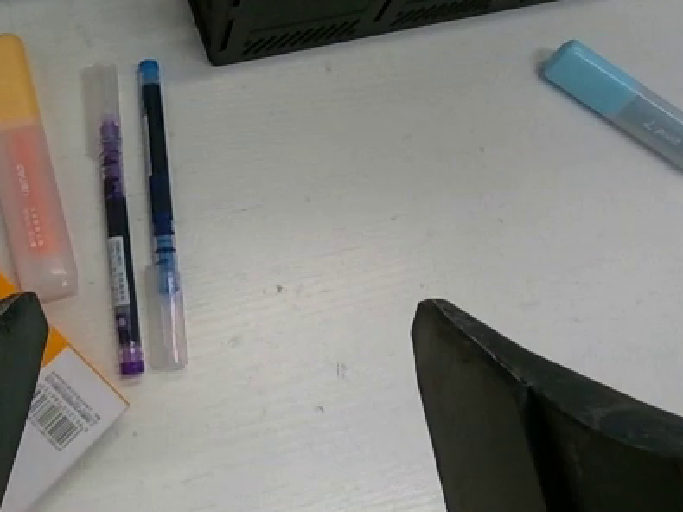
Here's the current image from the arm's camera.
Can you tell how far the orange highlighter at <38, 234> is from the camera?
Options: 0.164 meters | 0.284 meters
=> 0.284 meters
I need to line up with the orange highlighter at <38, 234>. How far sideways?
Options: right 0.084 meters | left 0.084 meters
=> left 0.084 meters
